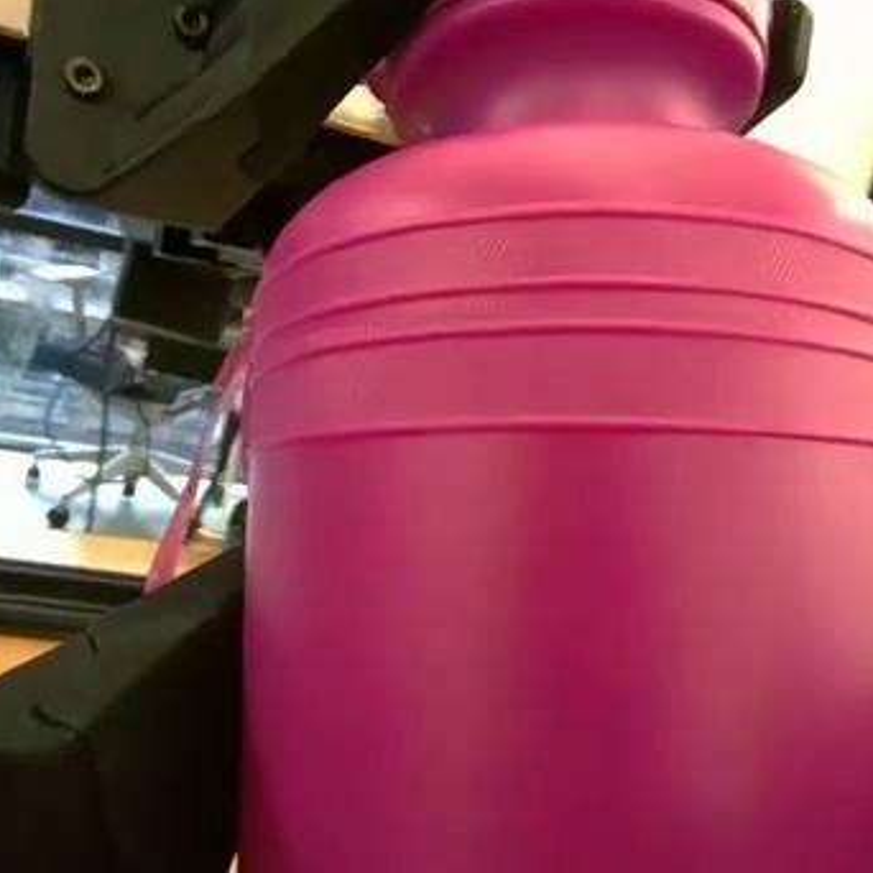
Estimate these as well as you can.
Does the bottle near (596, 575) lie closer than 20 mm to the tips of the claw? Nope.
